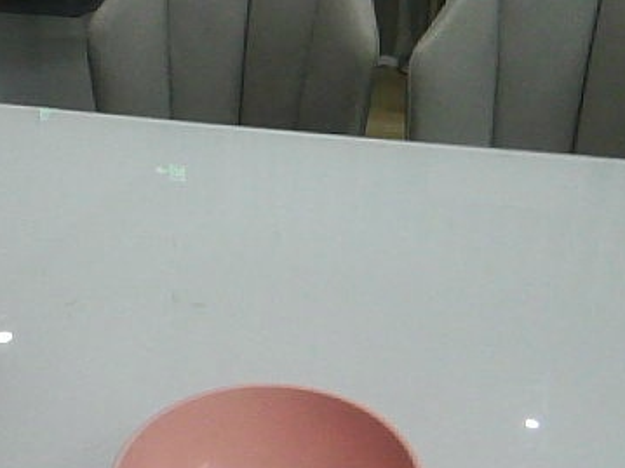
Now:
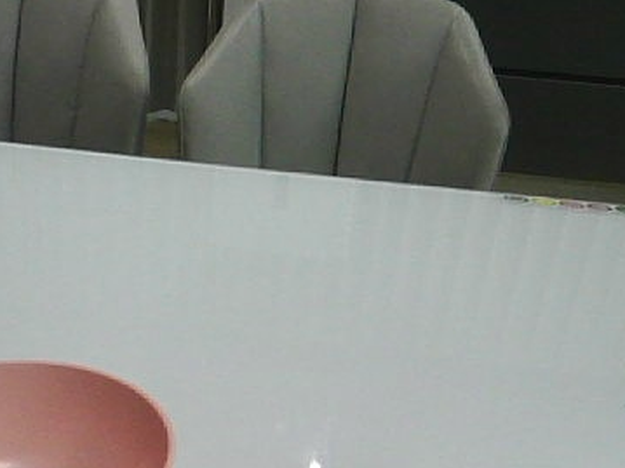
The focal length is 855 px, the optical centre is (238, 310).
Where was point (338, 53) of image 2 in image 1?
[585, 8]
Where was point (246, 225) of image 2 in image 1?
[480, 217]
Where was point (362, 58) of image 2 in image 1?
[613, 12]
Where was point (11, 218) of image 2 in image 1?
[248, 211]
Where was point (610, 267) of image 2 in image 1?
out of view
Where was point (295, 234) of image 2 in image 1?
[533, 227]
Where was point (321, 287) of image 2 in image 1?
[562, 291]
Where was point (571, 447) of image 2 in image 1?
out of view
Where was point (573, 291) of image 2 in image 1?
out of view
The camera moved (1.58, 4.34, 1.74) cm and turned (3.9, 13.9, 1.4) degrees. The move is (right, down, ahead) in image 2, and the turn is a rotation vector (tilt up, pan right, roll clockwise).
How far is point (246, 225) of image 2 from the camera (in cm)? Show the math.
Match in image 1: (480, 217)
Lens distortion: small
Corrected for the turn = (480, 217) rotated by (-3.9, -13.9, -1.4) degrees = (264, 275)
Disparity in y = 275 - 225 = 50 px
Pixels from centre = 275 - 310 = -35 px
Depth = (focal length * move down - pixels from centre * move ahead) / disparity = (855 * 4.34 - (-35) * 1.74) / 50 = (3710.7 - (-60.9)) / 50 = 3771.6 / 50 = 75.4 cm
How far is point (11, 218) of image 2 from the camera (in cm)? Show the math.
Match in image 1: (248, 211)
Lens distortion: small
Corrected for the turn = (248, 211) rotated by (-3.9, -13.9, -1.4) degrees = (36, 270)
Disparity in y = 270 - 218 = 52 px
Pixels from centre = 270 - 310 = -40 px
Depth = (focal length * move down - pixels from centre * move ahead) / disparity = (855 * 4.34 - (-40) * 1.74) / 52 = (3710.7 - (-69.6)) / 52 = 3780.3 / 52 = 72.7 cm
